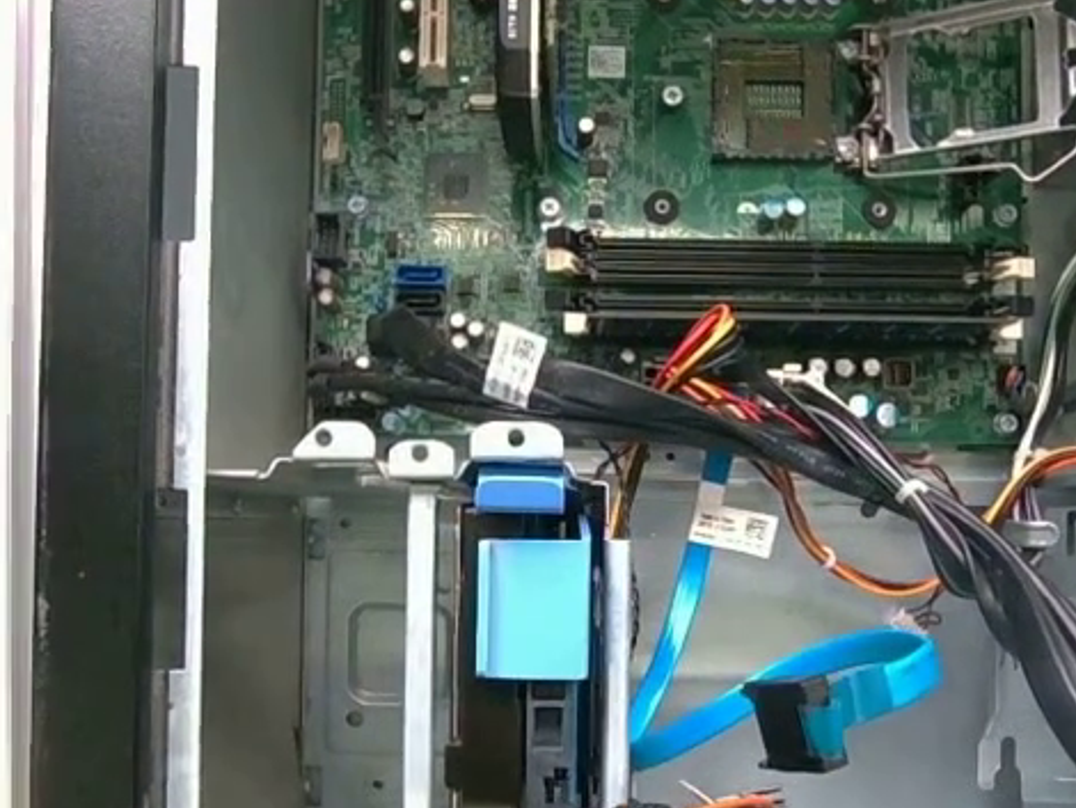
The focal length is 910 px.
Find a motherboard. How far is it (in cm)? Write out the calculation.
Position in the image: (587, 143)
Endpoints: (319, 192), (1022, 192)
Span in pixels = 1022 - 319 = 703 px
Physical span: about 24.2 cm
Depth = focal length * physical span / span in pixels = 910 * 24.2 / 703 = 31.3 cm
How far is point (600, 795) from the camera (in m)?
0.179
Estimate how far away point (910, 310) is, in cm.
30.0
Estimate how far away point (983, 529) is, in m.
0.242
